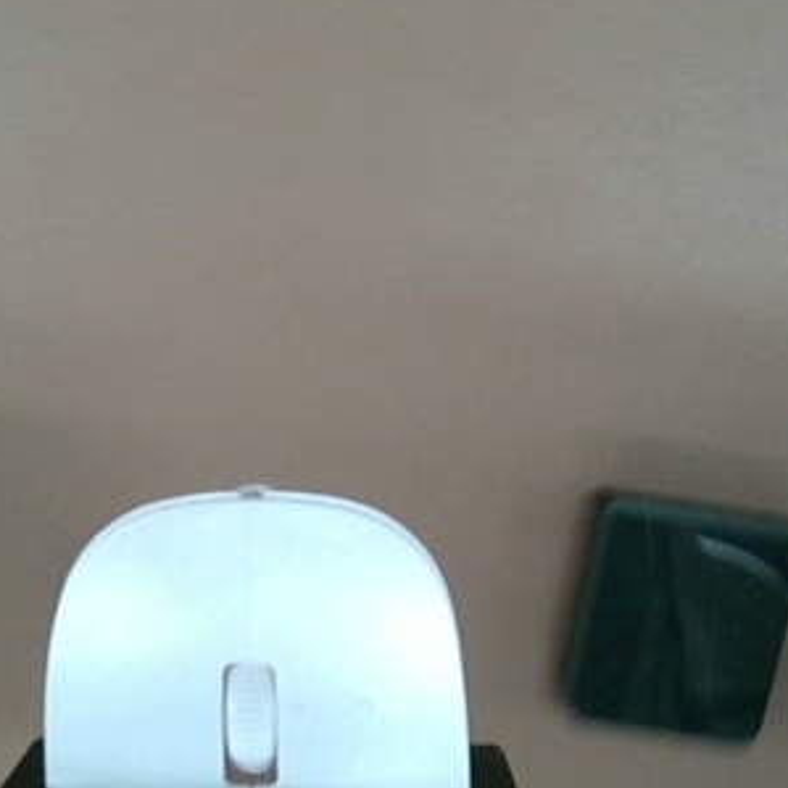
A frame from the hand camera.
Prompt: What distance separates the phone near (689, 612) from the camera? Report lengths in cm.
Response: I'd say 35.6 centimetres.

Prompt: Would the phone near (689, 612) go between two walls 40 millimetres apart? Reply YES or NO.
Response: NO.

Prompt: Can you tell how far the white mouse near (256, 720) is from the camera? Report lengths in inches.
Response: 5.6 inches or so.

